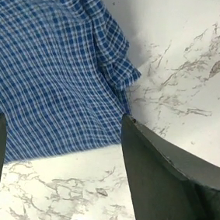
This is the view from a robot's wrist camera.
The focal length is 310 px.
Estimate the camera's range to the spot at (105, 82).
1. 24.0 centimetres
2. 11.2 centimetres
1
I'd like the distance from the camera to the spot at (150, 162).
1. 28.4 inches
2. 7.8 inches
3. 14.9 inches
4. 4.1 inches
4
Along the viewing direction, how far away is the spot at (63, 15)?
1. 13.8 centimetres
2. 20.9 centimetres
2
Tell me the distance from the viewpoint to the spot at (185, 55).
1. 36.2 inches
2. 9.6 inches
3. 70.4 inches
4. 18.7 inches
2
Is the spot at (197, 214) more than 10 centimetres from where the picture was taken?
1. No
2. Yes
1
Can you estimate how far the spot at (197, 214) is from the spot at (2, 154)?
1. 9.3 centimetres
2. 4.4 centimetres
1
